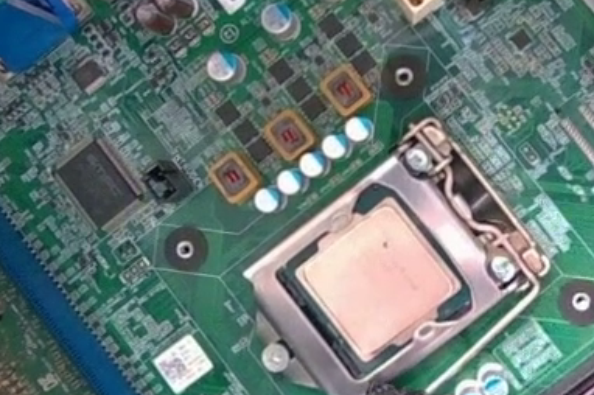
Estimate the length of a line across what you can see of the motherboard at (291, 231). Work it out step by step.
Physical size ≈ 16.2 cm
Edges: (115, 369), (583, 3)
Apparent size = √((583 − 115)² + (369 − 3)²) = 594 px
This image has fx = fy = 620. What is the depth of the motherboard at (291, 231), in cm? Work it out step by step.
Distance = focal length × physical size ÷ apparent size = 620 × 16.2 ÷ 594 = 16.9 cm
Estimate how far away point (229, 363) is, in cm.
16.7
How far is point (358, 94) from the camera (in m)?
0.16
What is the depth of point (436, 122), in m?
0.16
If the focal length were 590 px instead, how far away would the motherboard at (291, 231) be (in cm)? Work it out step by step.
Distance = focal length × physical size ÷ apparent size = 590 × 16.2 ÷ 594 = 16.1 cm
